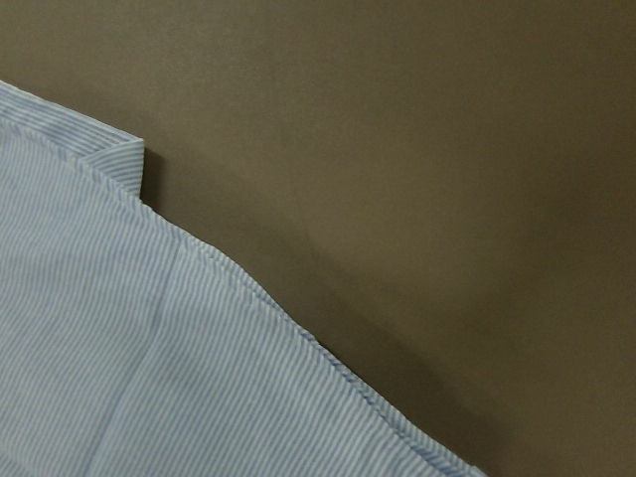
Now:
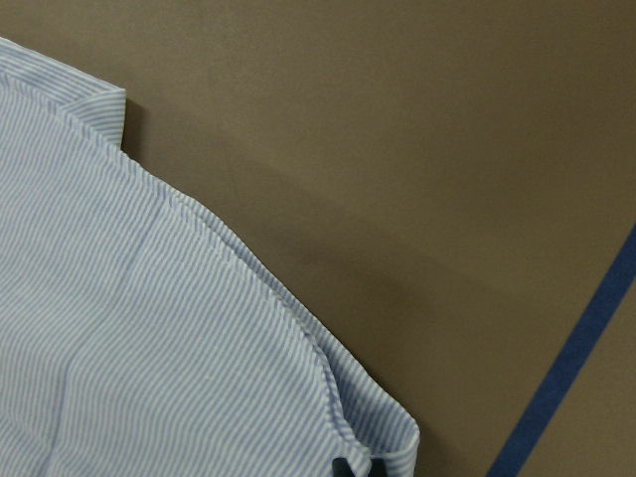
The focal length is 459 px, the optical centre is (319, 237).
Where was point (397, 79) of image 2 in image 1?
[483, 137]
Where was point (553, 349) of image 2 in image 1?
out of view
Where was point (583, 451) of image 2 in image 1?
out of view
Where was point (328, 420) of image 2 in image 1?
out of view
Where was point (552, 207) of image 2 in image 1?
out of view
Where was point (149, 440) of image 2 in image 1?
out of view
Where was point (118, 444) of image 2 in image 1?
out of view
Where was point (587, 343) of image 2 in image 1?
out of view
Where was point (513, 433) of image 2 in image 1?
out of view
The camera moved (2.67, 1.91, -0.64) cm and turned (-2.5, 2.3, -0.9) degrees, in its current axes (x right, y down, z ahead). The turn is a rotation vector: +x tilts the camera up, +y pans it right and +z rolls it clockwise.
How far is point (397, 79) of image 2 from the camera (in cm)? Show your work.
In image 1: (483, 137)
Lens distortion: small
Without the rotation = (483, 137) rotated by (2.5, -2.3, 0.9) degrees = (466, 120)
Disparity in x = 466 - 397 = 69 px
Pixels from centre = 466 - 319 = 147 px
Depth = (focal length * move right - pixels from centre * move ahead) / disparity = (459 * 2.67 - 147 * (-0.64)) / 69 = (1225.53 - (-94.08)) / 69 = 1319.61 / 69 = 19.1 cm
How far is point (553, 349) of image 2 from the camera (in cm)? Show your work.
In image 1: out of view, so can't triangulate
Depth ≈ 18.0 cm
